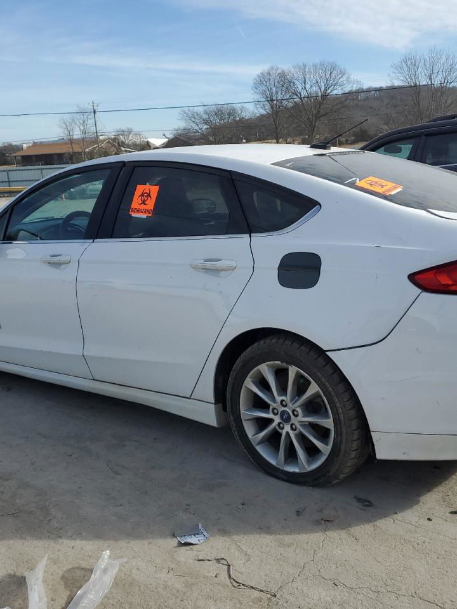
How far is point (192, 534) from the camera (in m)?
2.86
